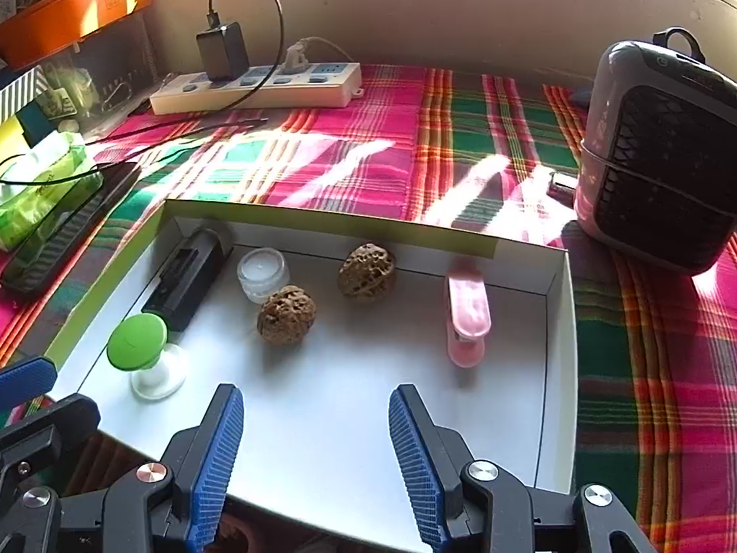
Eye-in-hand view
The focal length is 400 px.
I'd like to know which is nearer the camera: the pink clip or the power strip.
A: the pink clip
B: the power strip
A: the pink clip
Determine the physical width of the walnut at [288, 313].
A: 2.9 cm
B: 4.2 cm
A: 2.9 cm
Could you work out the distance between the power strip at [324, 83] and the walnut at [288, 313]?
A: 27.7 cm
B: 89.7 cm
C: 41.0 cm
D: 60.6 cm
A: 27.7 cm
